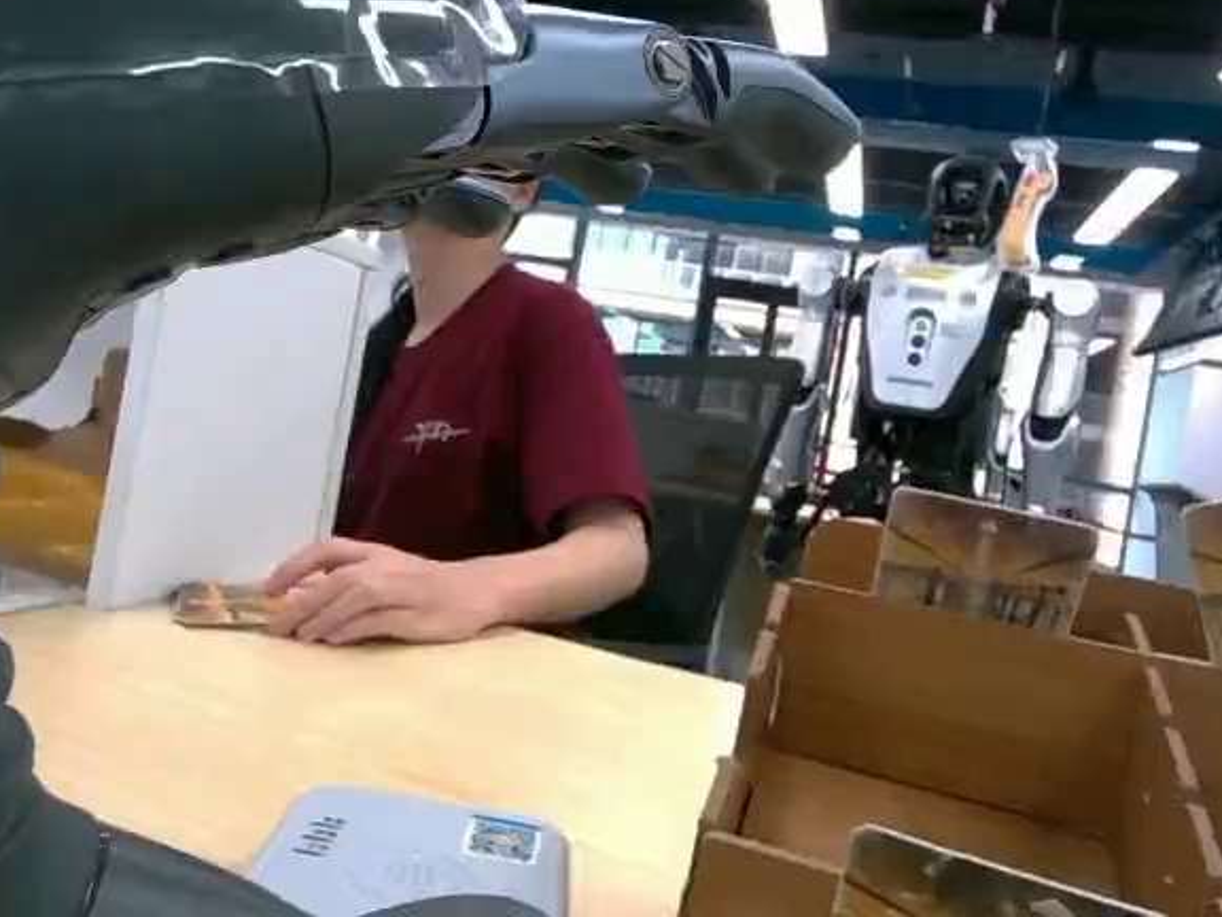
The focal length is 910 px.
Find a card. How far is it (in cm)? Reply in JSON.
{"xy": [987, 561], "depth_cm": 24.3}
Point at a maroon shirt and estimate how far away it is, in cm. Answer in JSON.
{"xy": [493, 444], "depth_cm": 82.9}
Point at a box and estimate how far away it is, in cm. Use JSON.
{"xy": [1049, 710], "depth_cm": 23.8}
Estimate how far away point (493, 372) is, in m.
0.83
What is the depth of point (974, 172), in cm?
196.2
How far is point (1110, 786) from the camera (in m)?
0.23
